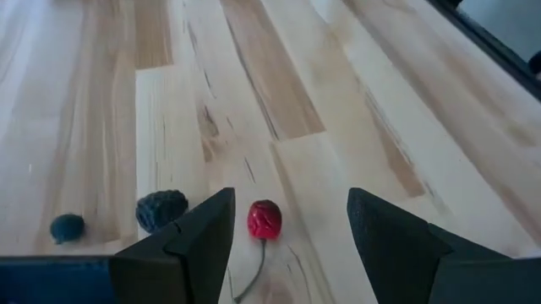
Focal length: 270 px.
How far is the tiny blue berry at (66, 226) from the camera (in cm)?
14.5
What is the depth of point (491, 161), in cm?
18.9
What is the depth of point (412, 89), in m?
0.23
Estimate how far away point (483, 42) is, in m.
0.27
